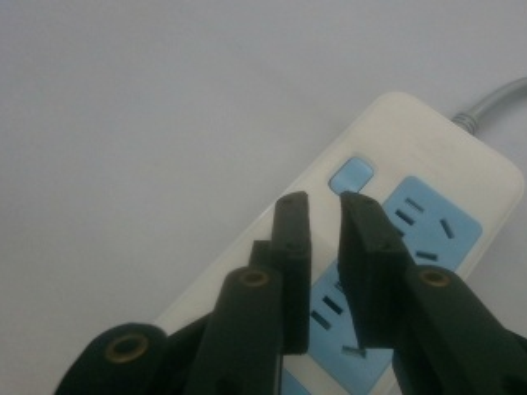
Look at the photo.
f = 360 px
Question: Now find how far the power strip at (405, 158) is from the blue switch button at (353, 176). Give it in centimeters. Number only.
Answer: 2.3

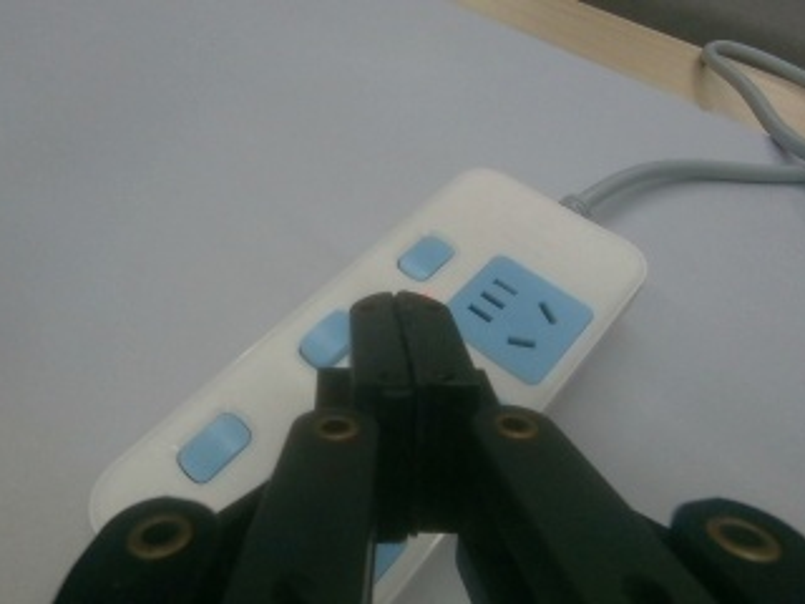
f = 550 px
Question: Now find how far the blue switch button at (215, 446) is from the white power strip at (534, 275). Give it in centimeters. Number only.
Answer: 10.5

